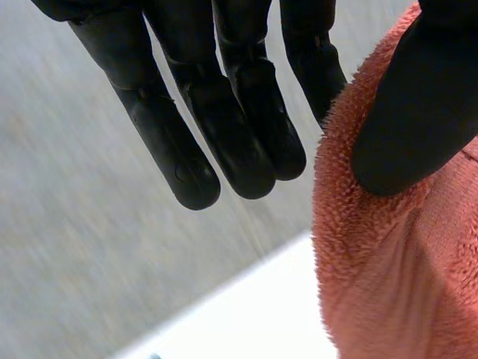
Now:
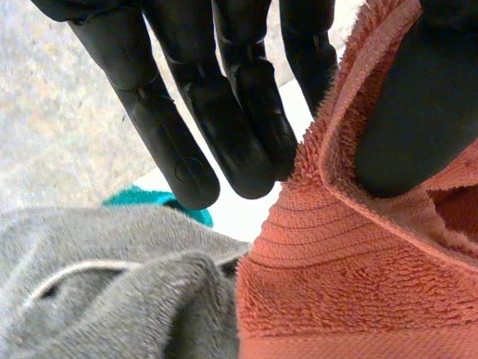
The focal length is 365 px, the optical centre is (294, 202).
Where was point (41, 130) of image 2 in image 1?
[65, 289]
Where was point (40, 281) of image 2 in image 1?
out of view
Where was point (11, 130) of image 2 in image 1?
[37, 290]
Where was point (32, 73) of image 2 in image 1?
[68, 238]
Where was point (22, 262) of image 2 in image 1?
out of view
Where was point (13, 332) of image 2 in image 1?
out of view
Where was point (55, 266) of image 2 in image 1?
out of view
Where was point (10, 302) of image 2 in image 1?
out of view
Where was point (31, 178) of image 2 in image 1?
[45, 336]
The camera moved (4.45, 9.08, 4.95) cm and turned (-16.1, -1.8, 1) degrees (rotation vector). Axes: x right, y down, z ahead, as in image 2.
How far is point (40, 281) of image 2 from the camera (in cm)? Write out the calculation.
Same point in image 1: out of view, so can't triangulate
Depth ≈ 21.3 cm
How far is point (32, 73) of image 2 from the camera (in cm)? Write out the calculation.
Same point in image 1: (68, 238)
Lens distortion: small
With the camera's turn undone = (68, 238) rotated by (16.1, 1.8, -1) degrees = (81, 139)
Disparity in y = 139 - 73 = 66 px
Pixels from centre = 139 - 202 = -63 px
Depth = (focal length · move down - pixels from centre · move ahead) / disparity = (365 · 9.08 - (-63) · 4.95) / 66 = (3314.2 - (-311.85)) / 66 = 3626.05 / 66 = 54.9 cm
